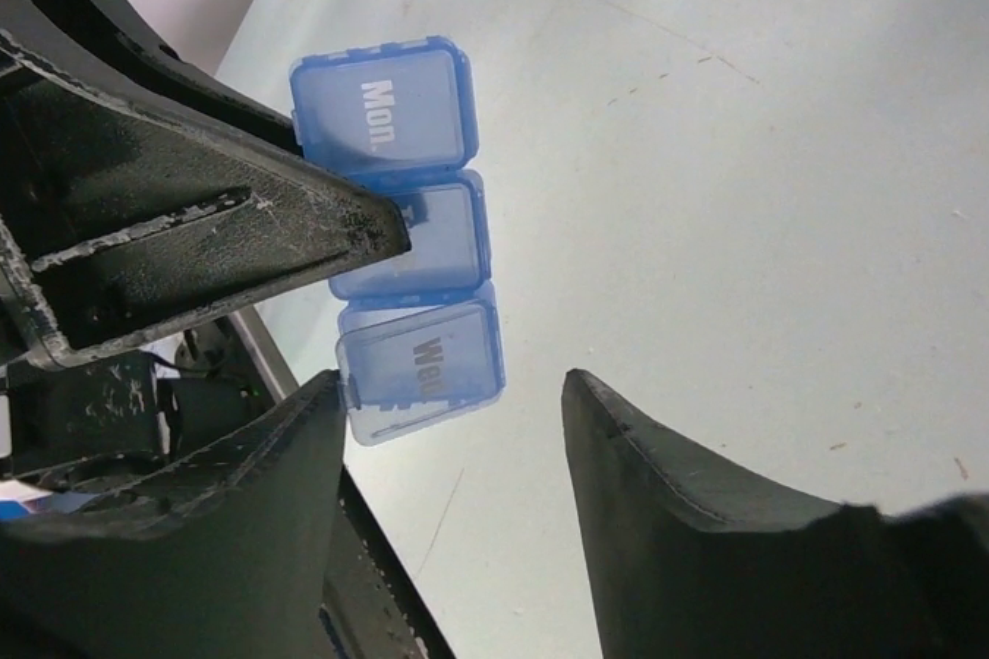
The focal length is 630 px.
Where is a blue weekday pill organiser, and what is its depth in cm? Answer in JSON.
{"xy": [386, 125], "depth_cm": 13.9}
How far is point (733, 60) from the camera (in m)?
0.28
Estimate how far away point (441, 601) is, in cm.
34.7
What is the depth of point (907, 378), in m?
0.23
